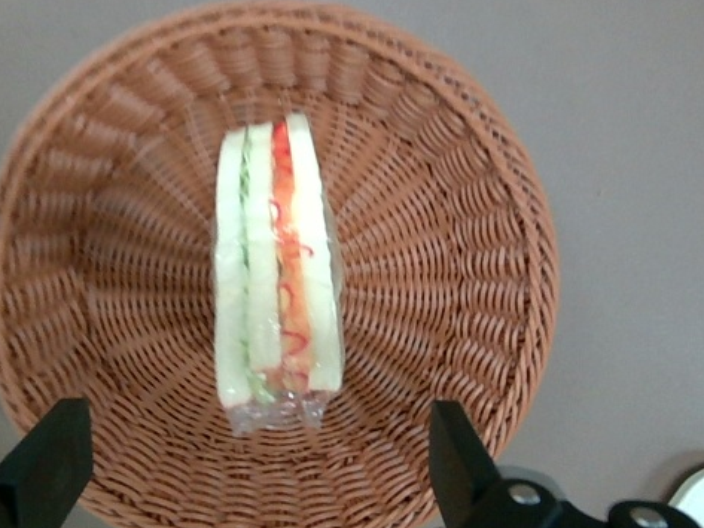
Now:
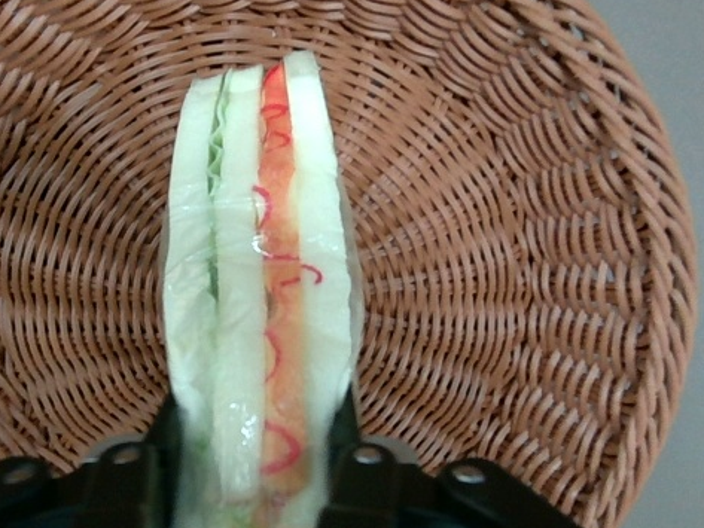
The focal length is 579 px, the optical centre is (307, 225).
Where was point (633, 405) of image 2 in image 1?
[523, 340]
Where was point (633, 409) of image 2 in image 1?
[523, 343]
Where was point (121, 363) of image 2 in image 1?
[174, 330]
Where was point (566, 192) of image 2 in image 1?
[476, 202]
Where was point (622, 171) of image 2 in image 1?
[505, 186]
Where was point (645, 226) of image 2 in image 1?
[521, 221]
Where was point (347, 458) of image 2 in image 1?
on the gripper
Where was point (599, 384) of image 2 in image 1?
[504, 330]
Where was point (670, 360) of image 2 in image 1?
[544, 308]
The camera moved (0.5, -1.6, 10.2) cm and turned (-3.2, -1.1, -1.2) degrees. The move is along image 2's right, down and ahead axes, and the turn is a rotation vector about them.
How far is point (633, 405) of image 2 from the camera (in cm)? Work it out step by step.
In image 1: (523, 340)
Lens distortion: small
Without the rotation = (523, 340) rotated by (3.2, 1.1, 1.2) degrees = (531, 312)
Parallax in x = 531 - 633 = -102 px
Pixels from centre = 531 - 307 = 224 px
Depth = (focal length * move right - pixels from centre * move ahead) / parallax = (579 * 0.5 - 224 * 10.2) / (-102) = (289.5 - 2284.8) / (-102) = -1995.3 / (-102) = 19.6 cm
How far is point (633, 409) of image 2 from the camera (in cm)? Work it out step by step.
In image 1: (523, 343)
Lens distortion: small
Without the rotation = (523, 343) rotated by (3.2, 1.1, 1.2) degrees = (531, 315)
Parallax in x = 531 - 633 = -102 px
Pixels from centre = 531 - 307 = 224 px
Depth = (focal length * move right - pixels from centre * move ahead) / parallax = (579 * 0.5 - 224 * 10.2) / (-102) = (289.5 - 2284.8) / (-102) = -1995.3 / (-102) = 19.6 cm
